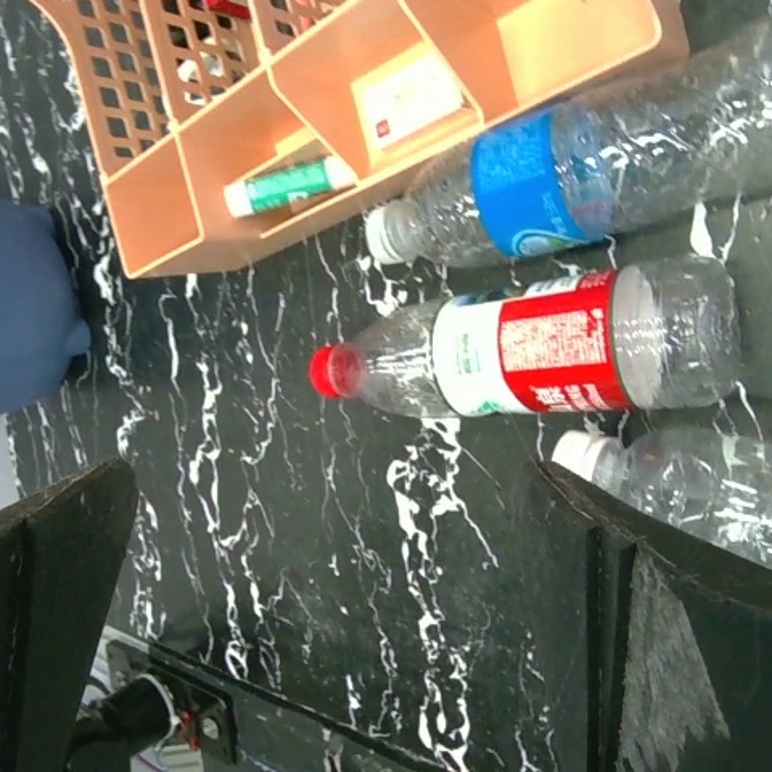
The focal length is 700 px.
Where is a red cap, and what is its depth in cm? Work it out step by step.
Location: (336, 361)
Opposite edges: (334, 344), (334, 398)
Size in pixels = 398 - 344 = 54 px
True size ≈ 3.3 cm
Depth = focal length · true size / size in pixels = 700 · 3.3 / 54 = 42.8 cm
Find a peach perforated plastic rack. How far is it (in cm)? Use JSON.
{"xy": [232, 95], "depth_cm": 36.0}
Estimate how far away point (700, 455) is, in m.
0.329
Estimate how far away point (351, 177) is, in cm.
38.9
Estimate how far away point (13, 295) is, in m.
0.585
